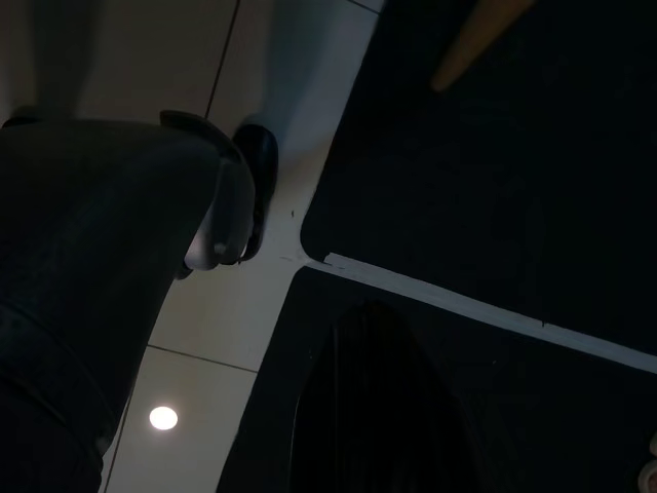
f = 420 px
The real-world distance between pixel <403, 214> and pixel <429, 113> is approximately 15.3 cm.
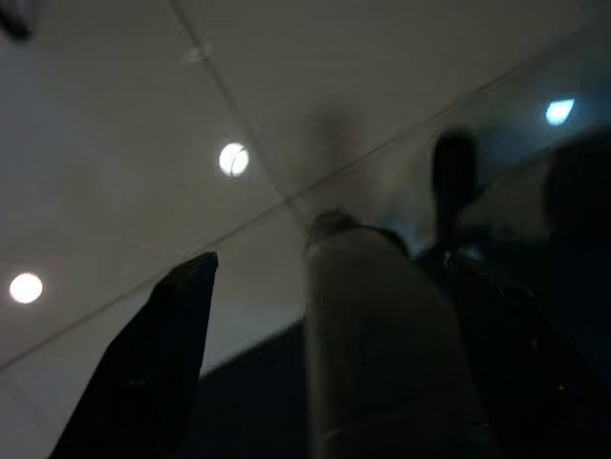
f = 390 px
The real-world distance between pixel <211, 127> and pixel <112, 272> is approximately 27.3 cm.
